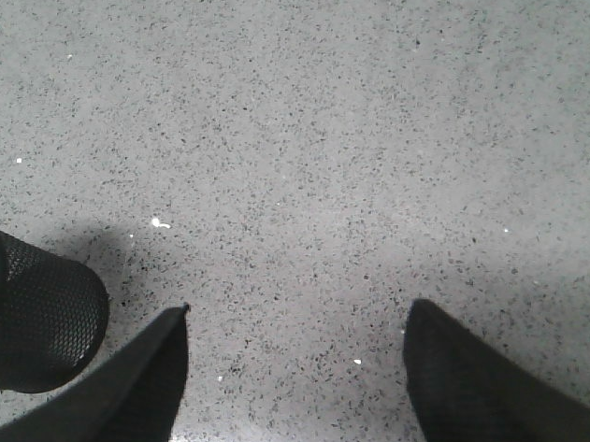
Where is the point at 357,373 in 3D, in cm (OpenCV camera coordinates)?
(3.5, 8.5, 25.9)

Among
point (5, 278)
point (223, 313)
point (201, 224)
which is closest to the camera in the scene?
point (5, 278)

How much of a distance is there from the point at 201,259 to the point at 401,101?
17.4cm

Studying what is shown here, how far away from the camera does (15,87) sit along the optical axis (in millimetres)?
370

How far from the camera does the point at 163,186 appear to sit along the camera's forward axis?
1.047 feet

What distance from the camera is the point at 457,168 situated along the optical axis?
294 mm

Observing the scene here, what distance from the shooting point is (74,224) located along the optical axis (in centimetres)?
31.7

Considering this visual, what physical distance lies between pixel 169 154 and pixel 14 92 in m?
0.15

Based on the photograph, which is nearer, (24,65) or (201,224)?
(201,224)

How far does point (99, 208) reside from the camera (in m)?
0.32

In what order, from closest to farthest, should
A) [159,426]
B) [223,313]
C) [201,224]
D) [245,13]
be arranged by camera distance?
[159,426] < [223,313] < [201,224] < [245,13]

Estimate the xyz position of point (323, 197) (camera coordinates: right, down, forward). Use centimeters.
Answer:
(1.8, -1.5, 30.0)

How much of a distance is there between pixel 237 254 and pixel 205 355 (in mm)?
63

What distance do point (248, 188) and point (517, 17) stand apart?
0.757 ft

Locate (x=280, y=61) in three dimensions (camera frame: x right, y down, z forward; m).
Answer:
(-0.011, -0.121, 0.345)

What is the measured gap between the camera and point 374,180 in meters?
0.30

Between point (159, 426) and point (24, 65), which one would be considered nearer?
point (159, 426)

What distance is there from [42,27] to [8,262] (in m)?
0.27

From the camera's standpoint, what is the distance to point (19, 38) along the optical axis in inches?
15.40

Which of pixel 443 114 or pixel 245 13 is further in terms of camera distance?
pixel 245 13

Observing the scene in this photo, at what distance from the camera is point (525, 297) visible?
261 mm

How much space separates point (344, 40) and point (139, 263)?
0.718ft

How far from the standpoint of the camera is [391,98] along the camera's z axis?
0.32m
